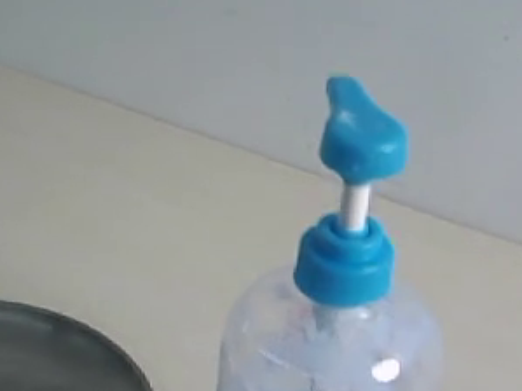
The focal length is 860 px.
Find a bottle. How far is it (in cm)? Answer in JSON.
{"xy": [330, 349], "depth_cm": 30.9}
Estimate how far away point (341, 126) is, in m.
0.28
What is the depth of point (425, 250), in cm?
69.6
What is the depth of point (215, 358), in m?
0.57
